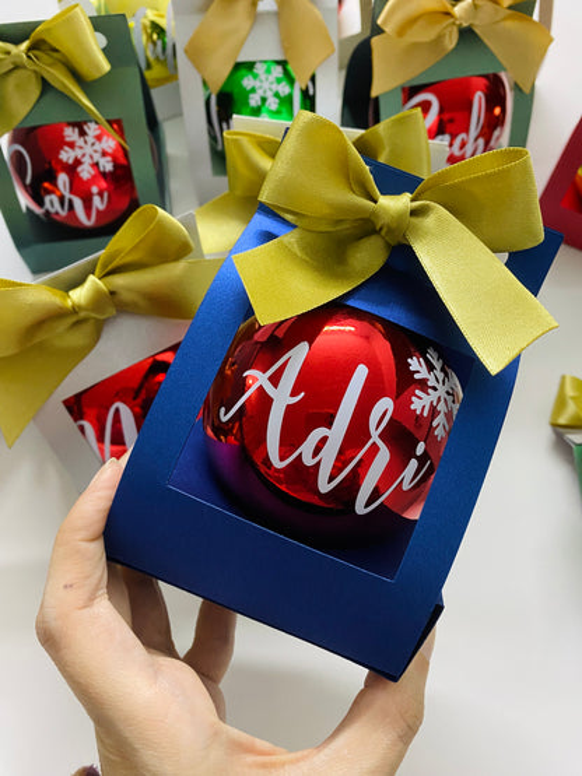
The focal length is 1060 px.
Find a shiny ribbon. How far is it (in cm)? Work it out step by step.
Pixel: (388, 221)
Edge pixels: (259, 199), (553, 319)
Apparent span = √((553 - 259)² + (319 - 199)²) = 318 px
Real span ≈ 9.6 cm
Distance = focal length × real span / apparent span = 1060 × 9.6 / 318 = 32.0 cm
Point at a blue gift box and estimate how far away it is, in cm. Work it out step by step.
Pixel: (286, 566)
Edge pixels: (218, 600), (546, 231)
Apparent span = √((546 - 218)² + (600 - 231)²) = 494 px
Real span ≈ 14.8 cm
Distance = focal length × real span / apparent span = 1060 × 14.8 / 494 = 31.8 cm
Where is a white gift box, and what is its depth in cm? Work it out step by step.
Pixel: (102, 365)
Edge pixels: (63, 463), (181, 217)
Apparent span = √((181 - 63)² + (463 - 217)²) = 273 px
Real span ≈ 10.5 cm
Distance = focal length × real span / apparent span = 1060 × 10.5 / 273 = 40.8 cm
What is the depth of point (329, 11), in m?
0.467
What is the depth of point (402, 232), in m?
0.320
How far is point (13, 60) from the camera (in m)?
0.430
